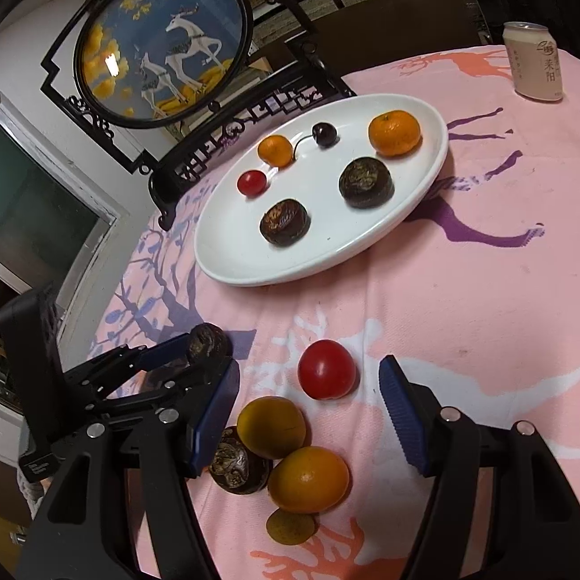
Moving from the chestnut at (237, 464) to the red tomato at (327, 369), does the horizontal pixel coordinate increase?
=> Yes
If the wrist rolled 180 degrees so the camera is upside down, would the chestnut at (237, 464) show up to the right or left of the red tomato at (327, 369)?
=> Right
